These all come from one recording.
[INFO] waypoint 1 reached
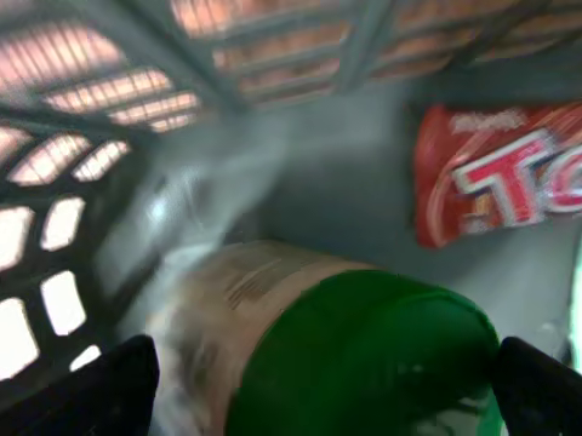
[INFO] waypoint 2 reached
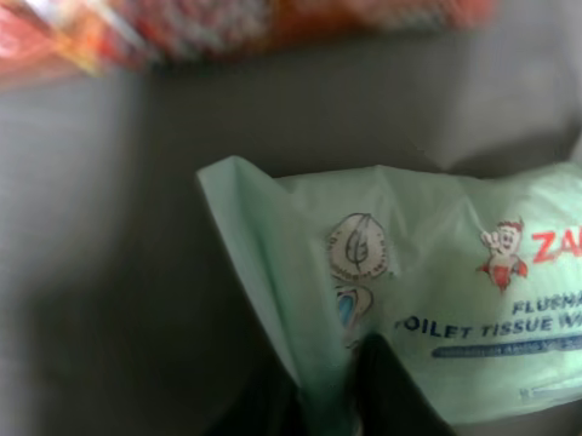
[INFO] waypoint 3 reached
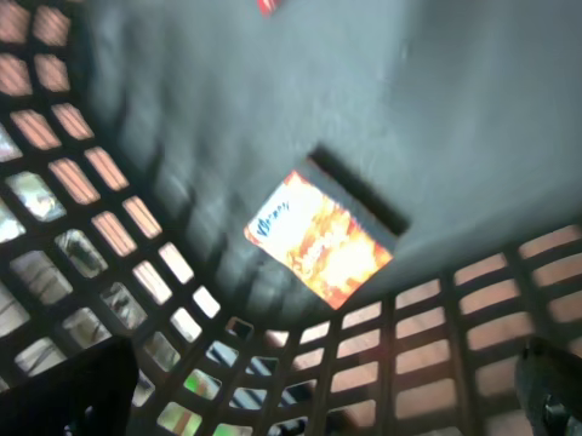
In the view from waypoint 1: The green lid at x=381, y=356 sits 3 in from the camera.
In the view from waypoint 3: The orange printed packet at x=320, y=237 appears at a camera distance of 9 in.
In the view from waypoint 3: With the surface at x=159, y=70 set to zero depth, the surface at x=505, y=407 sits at -4 in.
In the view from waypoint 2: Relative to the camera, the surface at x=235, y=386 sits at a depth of 5 in.
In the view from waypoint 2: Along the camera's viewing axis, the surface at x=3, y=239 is 4 in out.
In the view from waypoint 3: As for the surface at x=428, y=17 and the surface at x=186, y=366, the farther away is the surface at x=186, y=366.
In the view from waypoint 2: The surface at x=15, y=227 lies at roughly 4 in from the camera.
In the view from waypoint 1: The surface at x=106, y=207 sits 6 in from the camera.
